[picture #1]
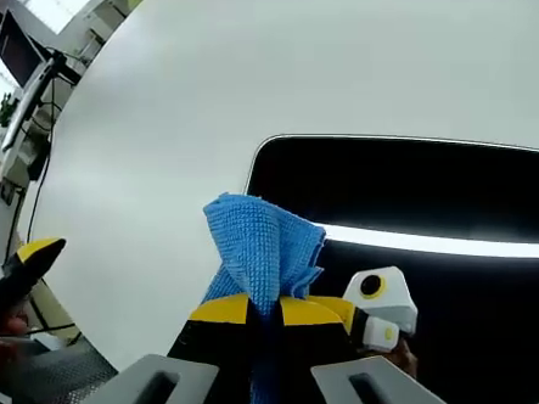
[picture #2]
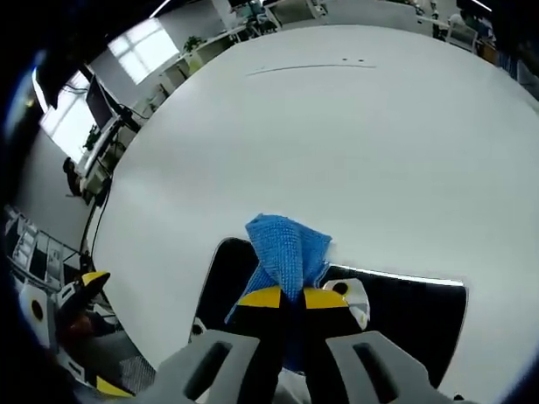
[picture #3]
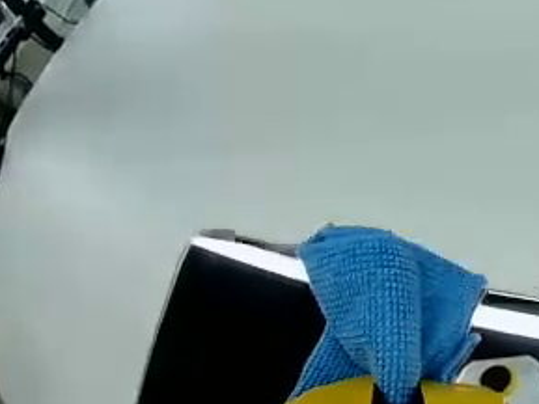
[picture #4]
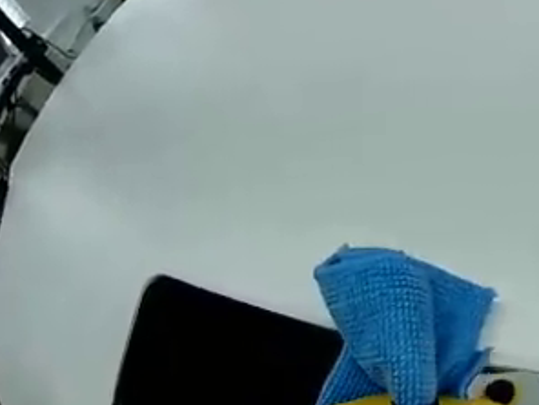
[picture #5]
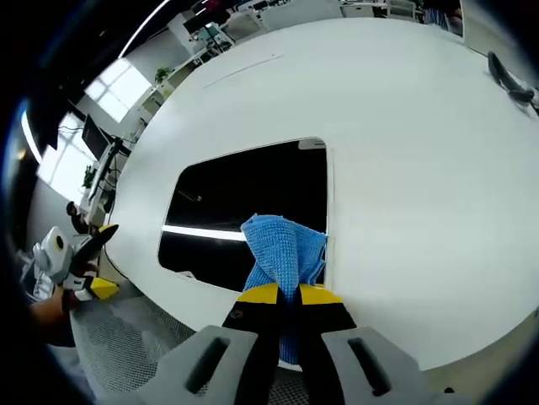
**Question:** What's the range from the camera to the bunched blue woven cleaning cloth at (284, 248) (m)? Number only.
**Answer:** 0.102

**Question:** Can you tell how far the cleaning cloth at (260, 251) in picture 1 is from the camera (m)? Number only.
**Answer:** 0.106

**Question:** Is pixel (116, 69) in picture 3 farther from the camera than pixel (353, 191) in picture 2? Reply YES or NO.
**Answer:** YES

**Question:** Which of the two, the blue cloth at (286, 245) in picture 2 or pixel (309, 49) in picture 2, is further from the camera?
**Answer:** pixel (309, 49) in picture 2

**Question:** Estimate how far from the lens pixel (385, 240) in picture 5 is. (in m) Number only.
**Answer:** 0.122

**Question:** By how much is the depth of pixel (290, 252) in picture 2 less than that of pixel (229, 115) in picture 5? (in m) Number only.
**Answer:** 0.180

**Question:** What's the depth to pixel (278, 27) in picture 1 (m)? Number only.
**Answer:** 0.225

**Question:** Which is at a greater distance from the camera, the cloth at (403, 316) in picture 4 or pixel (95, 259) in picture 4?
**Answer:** pixel (95, 259) in picture 4

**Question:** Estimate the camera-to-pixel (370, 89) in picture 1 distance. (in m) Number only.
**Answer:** 0.161

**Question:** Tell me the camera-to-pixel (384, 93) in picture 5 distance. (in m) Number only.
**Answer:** 0.180

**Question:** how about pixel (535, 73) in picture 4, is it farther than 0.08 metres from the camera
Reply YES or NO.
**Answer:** YES

